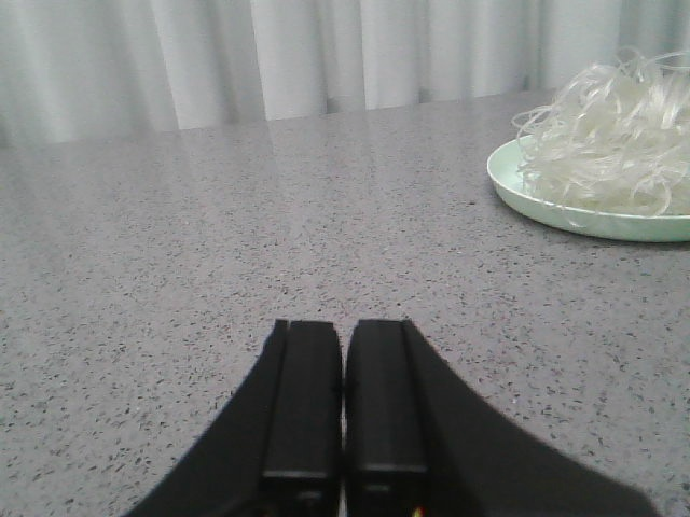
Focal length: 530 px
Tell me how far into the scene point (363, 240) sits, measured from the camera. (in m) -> 0.342 m.
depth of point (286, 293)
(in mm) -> 294 mm.
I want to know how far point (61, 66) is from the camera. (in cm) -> 66.2 cm.
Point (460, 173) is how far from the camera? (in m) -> 0.433 m.
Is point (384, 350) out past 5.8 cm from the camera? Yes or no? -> Yes.
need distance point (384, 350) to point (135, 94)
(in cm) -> 69.4 cm.
